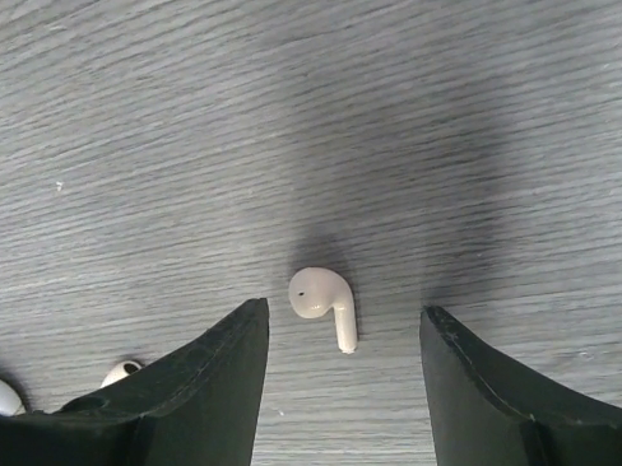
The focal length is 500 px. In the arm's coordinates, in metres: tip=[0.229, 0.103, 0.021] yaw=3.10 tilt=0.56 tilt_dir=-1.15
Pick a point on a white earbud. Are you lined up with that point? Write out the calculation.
White earbud: at (319, 289)
Where the gripper would land: (345, 311)
Error right in the picture ≈ -0.006 m
Error up in the picture ≈ 0.008 m
Picture right, in the arm's axes = (cos(yaw), sin(yaw)) = (cos(3.10), sin(3.10)) = (-0.999, 0.042)
Picture up, in the arm's axes = (-sin(yaw), cos(yaw)) = (-0.042, -0.999)
Move = error right · picture right + error up · picture up = -0.006 · (-0.999, 0.042) + 0.008 · (-0.042, -0.999) = (0.006, -0.008) m
New position = tip + move = (0.229, 0.103) + (0.006, -0.008) = (0.235, 0.095) m
Length of the move = √(0.006² + (-0.008)²) = 0.010 m
Lined up (within 0.02 m)? 0.010 < 0.02, so yes
